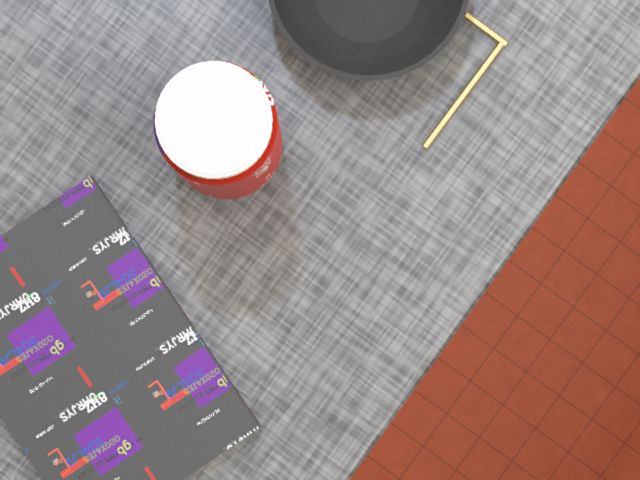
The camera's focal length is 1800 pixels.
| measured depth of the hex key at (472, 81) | 103 cm |
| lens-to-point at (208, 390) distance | 102 cm |
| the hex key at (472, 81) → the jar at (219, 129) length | 20 cm |
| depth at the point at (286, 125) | 104 cm |
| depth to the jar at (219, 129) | 89 cm |
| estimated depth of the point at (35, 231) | 102 cm |
